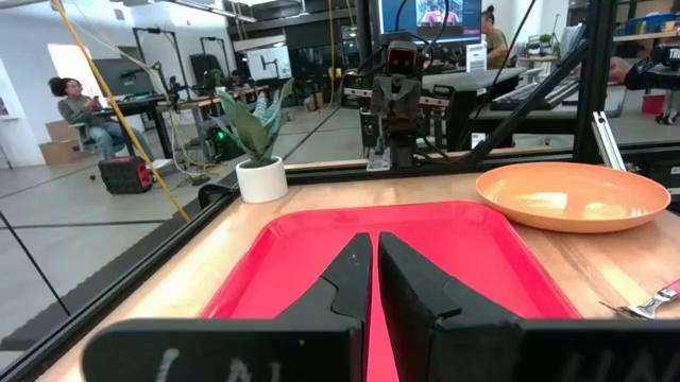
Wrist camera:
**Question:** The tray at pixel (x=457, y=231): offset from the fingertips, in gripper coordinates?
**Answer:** 6.0 inches to the right, 6.4 inches down, 13.7 inches forward

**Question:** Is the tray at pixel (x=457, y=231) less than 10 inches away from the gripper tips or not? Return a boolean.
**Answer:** False

